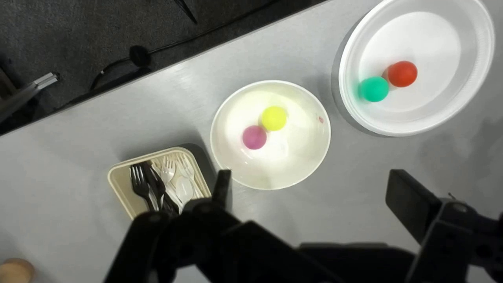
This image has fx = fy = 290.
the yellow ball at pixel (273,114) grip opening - 1.5 inches
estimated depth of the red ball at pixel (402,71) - 16.5 inches
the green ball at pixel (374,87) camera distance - 16.8 inches
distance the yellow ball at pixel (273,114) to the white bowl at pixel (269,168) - 3.8 inches
